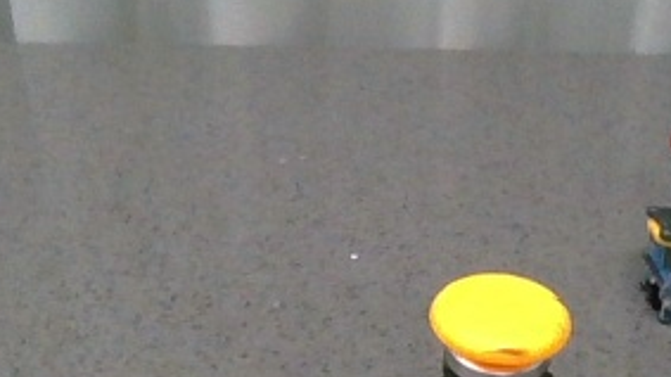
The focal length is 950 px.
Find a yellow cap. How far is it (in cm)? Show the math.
Location: (496, 321)
Endpoints: (430, 322), (570, 322)
Apparent size = 570 - 430 = 140 px
True size ≈ 3.7 cm
Depth = focal length * true size / apparent size = 950 * 3.7 / 140 = 25.1 cm
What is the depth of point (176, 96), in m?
0.587
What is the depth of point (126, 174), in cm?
49.1
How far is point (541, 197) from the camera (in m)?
0.472
